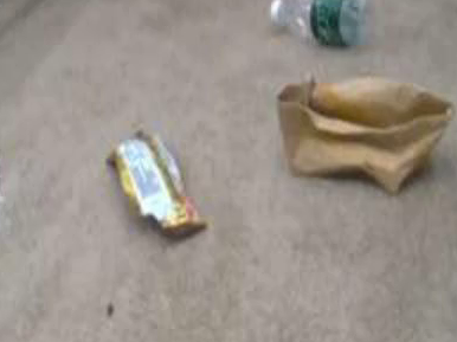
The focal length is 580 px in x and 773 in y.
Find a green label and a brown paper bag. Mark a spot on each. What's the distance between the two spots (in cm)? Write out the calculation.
Green label: at (329, 0), depth: about 87.9 cm
Brown paper bag: at (377, 128), depth: about 65.3 cm
Offset across the image: about 15.9 cm
Depth offset = 87.9 - 65.3 = 22.6 cm
Distance = sqrt(offset across the image^2 + depth offset^2) = sqrt(15.9^2 + 22.6^2) = 27.6 cm
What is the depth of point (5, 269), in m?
0.673
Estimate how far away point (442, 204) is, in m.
0.599
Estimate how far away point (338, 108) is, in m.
0.664
